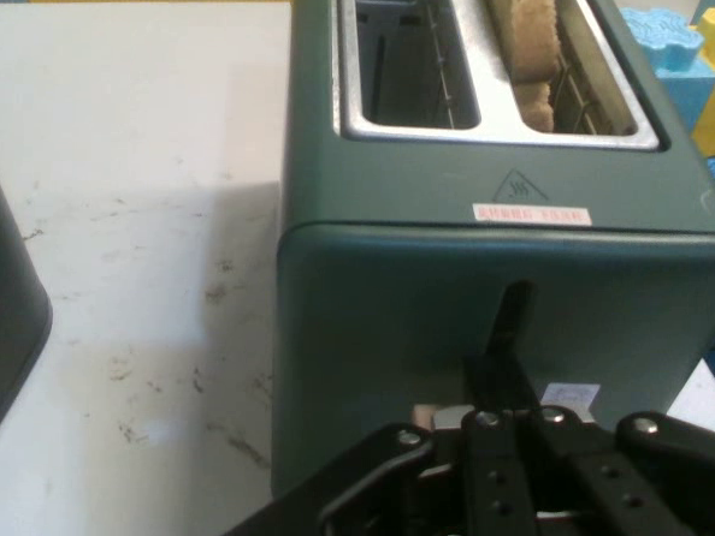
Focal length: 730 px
Tell me which of the spot at (232, 422) and the spot at (61, 172) sits nearer to the lens.
Answer: spot at (232, 422)
Estimate how far from the lens the toast is. Measure in meters.
Answer: 0.220
Locate the warning sticker and estimate the distance from the camera (meters).
Answer: (533, 213), 0.183 m
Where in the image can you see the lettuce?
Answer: not in this picture
